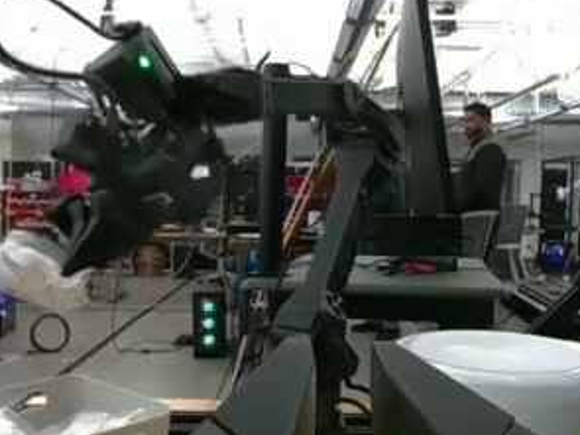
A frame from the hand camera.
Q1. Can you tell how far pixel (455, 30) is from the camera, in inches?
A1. Roughly 165.7 inches.

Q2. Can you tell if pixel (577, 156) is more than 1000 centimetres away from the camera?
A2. Nope.

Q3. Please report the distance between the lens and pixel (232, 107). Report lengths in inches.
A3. Roughly 21.2 inches.

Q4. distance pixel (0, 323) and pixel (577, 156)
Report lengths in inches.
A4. Roughly 142.0 inches.

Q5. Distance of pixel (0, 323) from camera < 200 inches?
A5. Yep.

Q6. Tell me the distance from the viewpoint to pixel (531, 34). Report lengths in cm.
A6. Roughly 416.1 centimetres.

